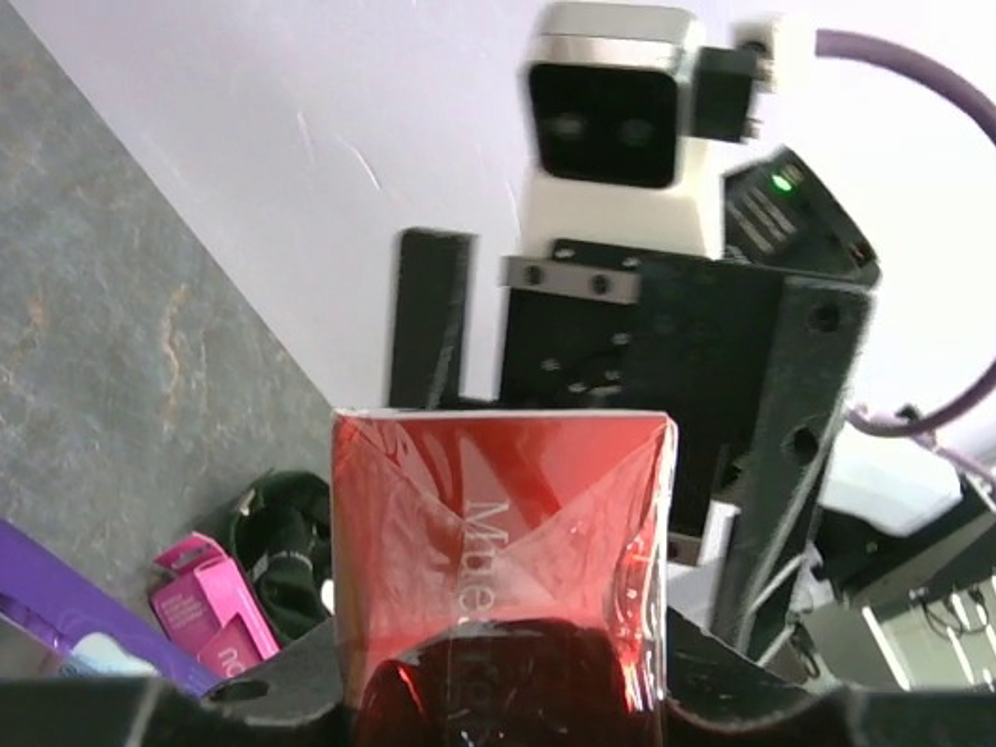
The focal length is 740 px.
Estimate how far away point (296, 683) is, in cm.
8.9
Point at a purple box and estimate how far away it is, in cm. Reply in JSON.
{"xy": [0, 565], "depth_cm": 29.0}
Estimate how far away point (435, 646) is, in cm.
7.8
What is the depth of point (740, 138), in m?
0.19
